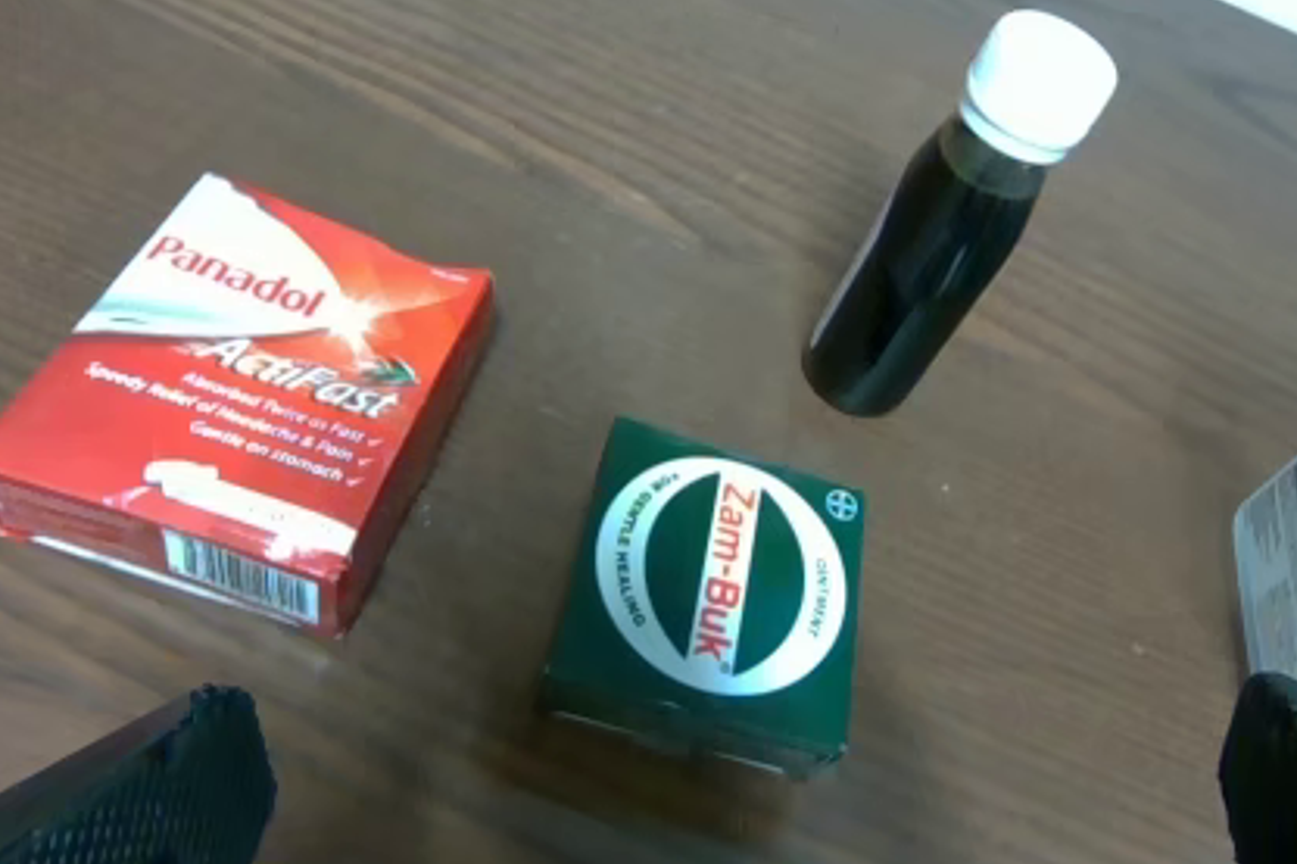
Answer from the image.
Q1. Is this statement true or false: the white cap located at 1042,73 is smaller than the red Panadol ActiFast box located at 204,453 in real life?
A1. True

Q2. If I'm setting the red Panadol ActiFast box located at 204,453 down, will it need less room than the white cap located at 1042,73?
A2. No

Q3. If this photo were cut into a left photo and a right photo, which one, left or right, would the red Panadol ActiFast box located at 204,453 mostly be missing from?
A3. Right

